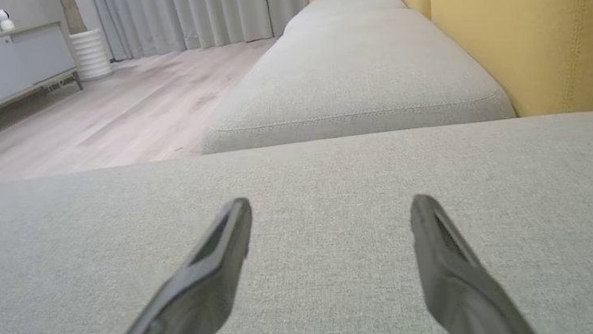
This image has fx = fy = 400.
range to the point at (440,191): 32 centimeters
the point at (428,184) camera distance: 33 centimeters
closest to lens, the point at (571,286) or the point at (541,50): the point at (571,286)
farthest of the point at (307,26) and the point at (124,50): the point at (124,50)
